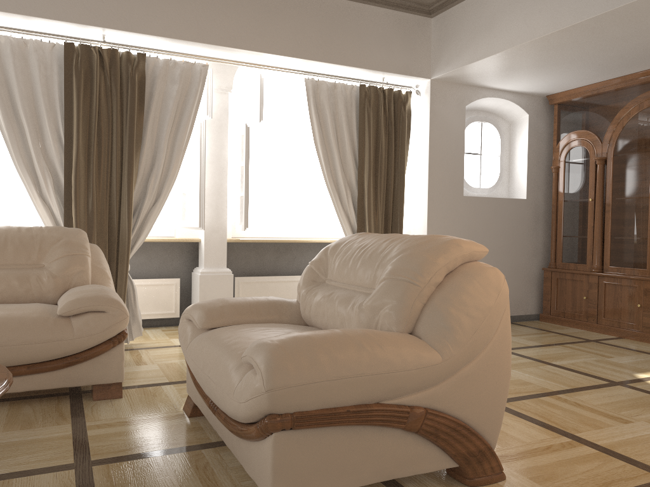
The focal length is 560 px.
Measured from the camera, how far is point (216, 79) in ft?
15.9

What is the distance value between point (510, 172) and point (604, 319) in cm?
176

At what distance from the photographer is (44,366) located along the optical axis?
2.80 metres

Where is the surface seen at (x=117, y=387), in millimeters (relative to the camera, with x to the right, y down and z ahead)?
(-1099, 764, 2977)

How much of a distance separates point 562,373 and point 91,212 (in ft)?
11.2

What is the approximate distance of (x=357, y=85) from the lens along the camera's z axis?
546 centimetres

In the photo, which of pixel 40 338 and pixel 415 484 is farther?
pixel 40 338

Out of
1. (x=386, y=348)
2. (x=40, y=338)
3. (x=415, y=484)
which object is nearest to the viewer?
(x=386, y=348)

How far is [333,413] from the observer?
69.2 inches

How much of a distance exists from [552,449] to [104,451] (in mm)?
1858

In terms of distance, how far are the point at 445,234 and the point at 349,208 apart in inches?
38.6

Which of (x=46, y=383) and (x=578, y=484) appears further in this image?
(x=46, y=383)

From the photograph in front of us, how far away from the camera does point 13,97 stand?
393cm

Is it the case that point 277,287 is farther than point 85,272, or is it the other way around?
point 277,287

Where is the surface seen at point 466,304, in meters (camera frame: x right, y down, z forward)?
(0.51, 0.22, 2.03)

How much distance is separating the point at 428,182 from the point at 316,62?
1.48m

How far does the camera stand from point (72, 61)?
13.1 feet

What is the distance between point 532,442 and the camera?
245 cm

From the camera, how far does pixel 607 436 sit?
254 cm

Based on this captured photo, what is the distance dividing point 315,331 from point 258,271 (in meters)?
3.59

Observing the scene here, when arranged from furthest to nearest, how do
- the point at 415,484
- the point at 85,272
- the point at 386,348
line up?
the point at 85,272 > the point at 415,484 > the point at 386,348

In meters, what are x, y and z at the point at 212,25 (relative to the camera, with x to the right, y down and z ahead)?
(-0.86, -1.66, 4.30)

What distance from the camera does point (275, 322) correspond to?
2.68 m
